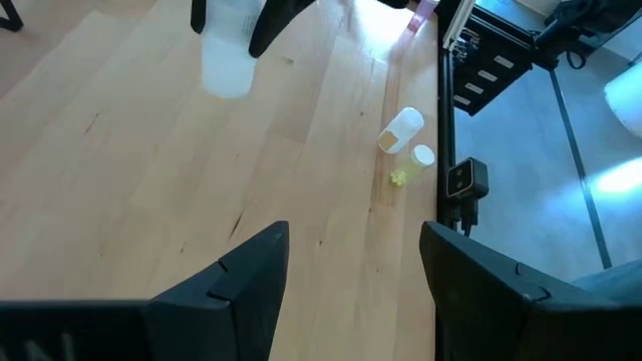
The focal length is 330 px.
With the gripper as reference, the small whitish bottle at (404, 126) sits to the right.
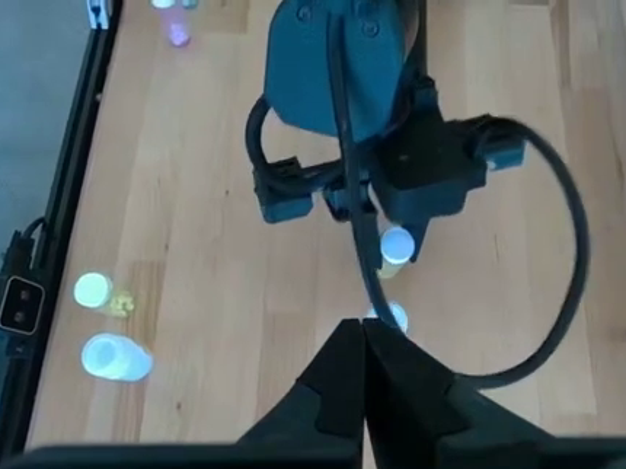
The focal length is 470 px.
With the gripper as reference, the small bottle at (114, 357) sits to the left.
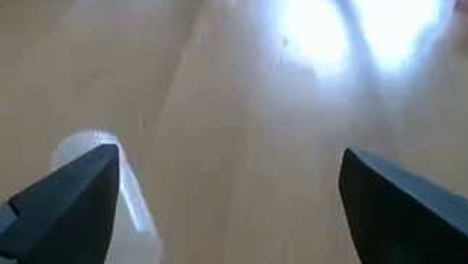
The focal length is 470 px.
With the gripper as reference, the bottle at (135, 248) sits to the left.
